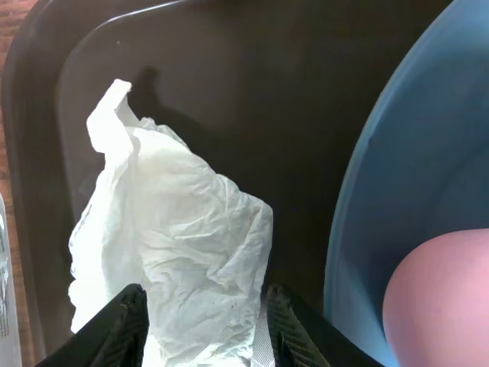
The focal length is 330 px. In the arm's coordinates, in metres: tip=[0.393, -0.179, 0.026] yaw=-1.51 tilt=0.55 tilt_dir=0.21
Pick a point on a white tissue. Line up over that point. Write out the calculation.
White tissue: at (173, 230)
Spot straight below the gripper: (203, 294)
Gap right in the picture ≈ -0.010 m
Gap up in the picture ≈ 0.020 m
Picture right, in the arm's axes = (cos(yaw), sin(yaw)) = (cos(-1.51), sin(-1.51)) = (0.061, -0.998)
Picture up, in the arm's axes = (-sin(yaw), cos(yaw)) = (0.998, 0.061)
Move = gap right * picture right + gap up * picture up = -0.010 * (0.061, -0.998) + 0.020 * (0.998, 0.061) = (0.019, 0.011) m
Target = tip + move = (0.393, -0.179) + (0.019, 0.011) = (0.412, -0.168) m
Distance to move = sqrt(0.019^2 + 0.011^2) = 0.022 m
Lined up before the move (within 0.02 m)? 0.022 >= 0.02, so no
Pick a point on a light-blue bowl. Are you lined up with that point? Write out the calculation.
Light-blue bowl: at (436, 182)
Spot straight below the gripper: (203, 294)
Gap right in the picture ≈ 0.080 m
Gap up in the picture ≈ 0.037 m
Picture right, in the arm's axes = (cos(yaw), sin(yaw)) = (cos(-1.51), sin(-1.51)) = (0.061, -0.998)
Picture up, in the arm's axes = (-sin(yaw), cos(yaw)) = (0.998, 0.061)
Move = gap right * picture right + gap up * picture up = 0.080 * (0.061, -0.998) + 0.037 * (0.998, 0.061) = (0.042, -0.078) m
Target = tip + move = (0.393, -0.179) + (0.042, -0.078) = (0.435, -0.257) m
Distance to move = sqrt(0.042^2 + (-0.078)^2) = 0.089 m
Lined up (within 0.02 m)? 0.089 >= 0.02, so no
